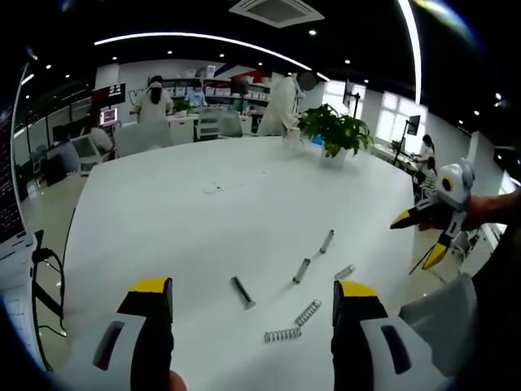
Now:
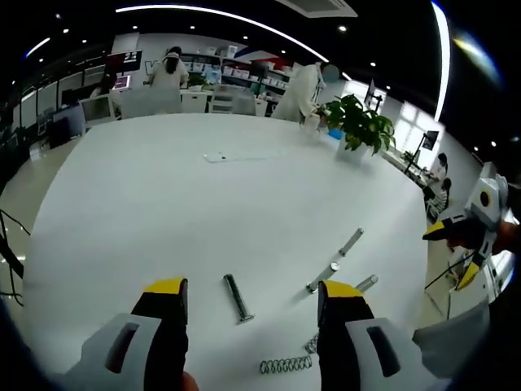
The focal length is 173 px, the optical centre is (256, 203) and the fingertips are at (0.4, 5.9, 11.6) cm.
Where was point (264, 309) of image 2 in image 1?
[262, 297]
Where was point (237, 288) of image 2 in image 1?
[242, 284]
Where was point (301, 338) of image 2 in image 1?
[292, 315]
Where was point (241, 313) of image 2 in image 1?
[247, 301]
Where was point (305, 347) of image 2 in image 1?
[296, 321]
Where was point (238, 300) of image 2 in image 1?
[244, 293]
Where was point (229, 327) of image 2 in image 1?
[238, 312]
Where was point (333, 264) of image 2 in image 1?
[306, 258]
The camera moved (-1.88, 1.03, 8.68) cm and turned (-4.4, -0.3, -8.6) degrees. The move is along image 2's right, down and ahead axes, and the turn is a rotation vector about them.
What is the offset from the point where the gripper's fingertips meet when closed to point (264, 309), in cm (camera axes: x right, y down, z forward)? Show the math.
Match in image 1: (262, 297)
Lens distortion: large, but it has little effect on this depth
Corrected for the turn = (262, 297) rotated by (4.4, 0.3, 8.6) degrees = (250, 280)
Shift in y = 280 - 309 = -29 px
Pixels from centre = 280 - 203 = 77 px
Depth = (focal length * move down - pixels from centre * move ahead) / shift = (173 * 1.03 - 77 * 8.68) / (-29) = (178.19 - 668.36) / (-29) = -490.17 / (-29) = 16.9 cm
Right of the camera ~ 0.9 cm
Down from the camera ~ 12.1 cm
From the fingertips = (right, down, depth) - fingertips = (0.9, 12.1, 16.9) - (0.4, 5.9, 11.6) = (0.5, 6.2, 5.3) cm
Would the fingertips close on that exact spot? no
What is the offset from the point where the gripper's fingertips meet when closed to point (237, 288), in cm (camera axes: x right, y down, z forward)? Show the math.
Match in image 1: (242, 284)
Lens distortion: too large to triangulate
Depth by eye ~ 17.6 cm
Right of the camera ~ -2.1 cm
Down from the camera ~ 9.5 cm
From the fingertips = (right, down, depth) - fingertips = (-2.1, 9.5, 17.6) - (0.4, 5.9, 11.6) = (-2.5, 3.6, 6.0) cm
Would the fingertips close on that exact spot? no
